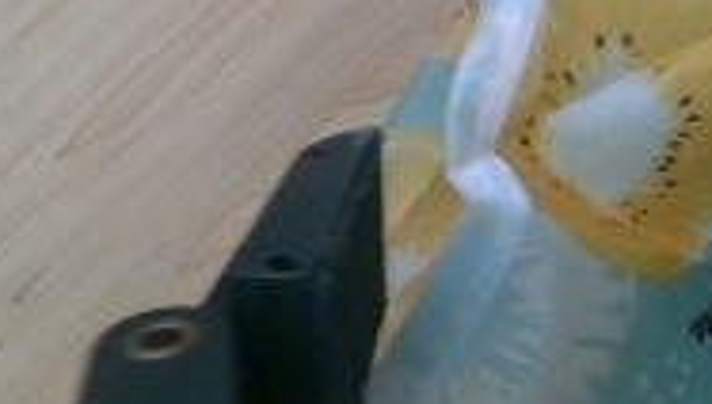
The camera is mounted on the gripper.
Query: Is the spot at pixel <192, 173> less than 15 cm away from where the picture was taken? Return JSON.
Result: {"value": false}
Query: Is the spot at pixel <569, 348> less than 6 cm away from where the picture was taken? Return JSON.
Result: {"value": false}
Query: Is the spot at pixel <420, 386> less than 16 cm away from where the picture was taken? Return JSON.
Result: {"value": true}
Query: Is the spot at pixel <257, 116> less than 10 cm away from where the picture was taken? Return JSON.
Result: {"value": false}
